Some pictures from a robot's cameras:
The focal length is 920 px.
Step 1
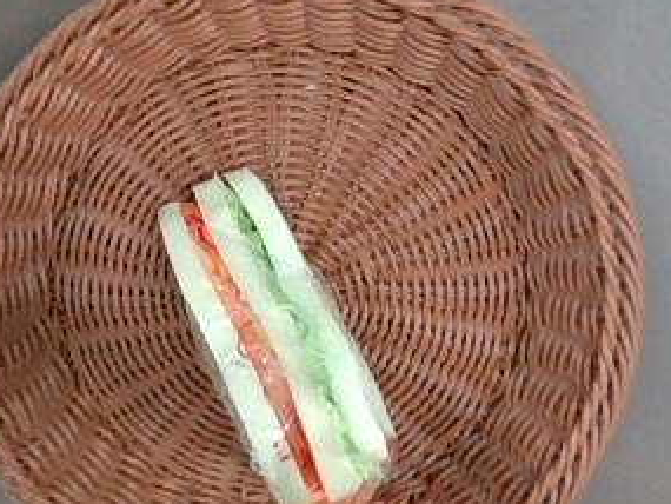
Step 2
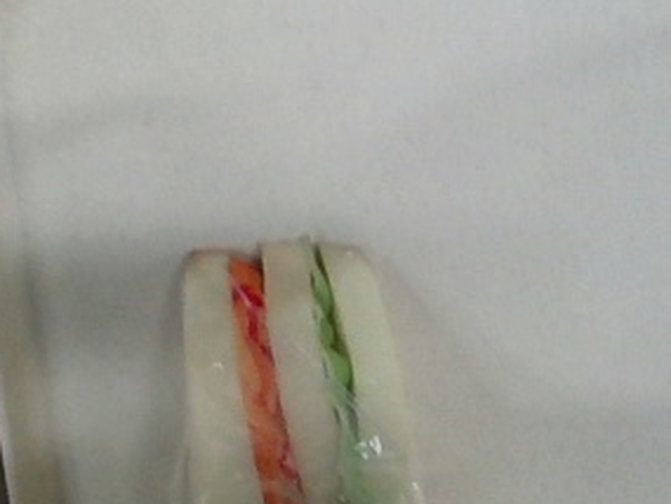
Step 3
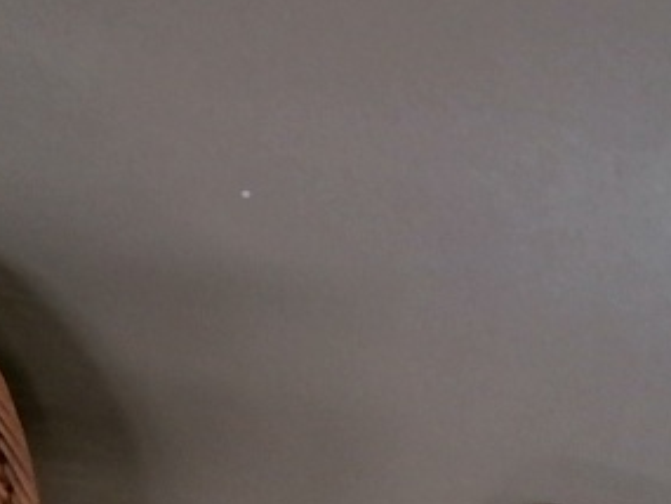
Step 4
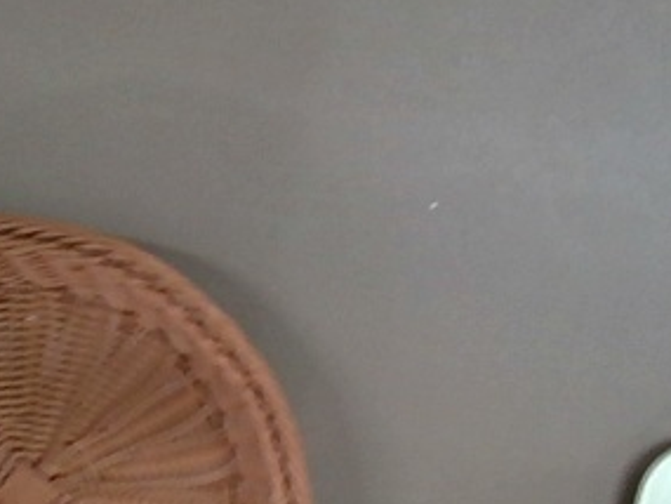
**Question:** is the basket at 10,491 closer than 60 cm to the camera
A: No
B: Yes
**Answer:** B

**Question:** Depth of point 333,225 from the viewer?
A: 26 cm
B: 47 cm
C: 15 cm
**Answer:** B

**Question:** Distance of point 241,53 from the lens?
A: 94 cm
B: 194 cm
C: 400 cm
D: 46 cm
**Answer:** D

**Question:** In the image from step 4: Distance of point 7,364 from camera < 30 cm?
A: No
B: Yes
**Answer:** A

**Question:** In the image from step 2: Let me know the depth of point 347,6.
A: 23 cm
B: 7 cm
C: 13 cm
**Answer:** A

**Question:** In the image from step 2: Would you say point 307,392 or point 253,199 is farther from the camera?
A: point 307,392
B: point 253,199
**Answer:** B

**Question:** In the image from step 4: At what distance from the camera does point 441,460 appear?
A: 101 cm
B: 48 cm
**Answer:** B

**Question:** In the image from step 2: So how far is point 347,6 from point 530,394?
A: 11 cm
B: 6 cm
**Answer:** A

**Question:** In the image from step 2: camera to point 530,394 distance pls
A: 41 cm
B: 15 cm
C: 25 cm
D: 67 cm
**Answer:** C

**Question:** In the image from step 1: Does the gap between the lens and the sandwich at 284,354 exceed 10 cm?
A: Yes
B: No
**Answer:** A

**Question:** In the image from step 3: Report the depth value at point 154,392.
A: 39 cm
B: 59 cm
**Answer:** A

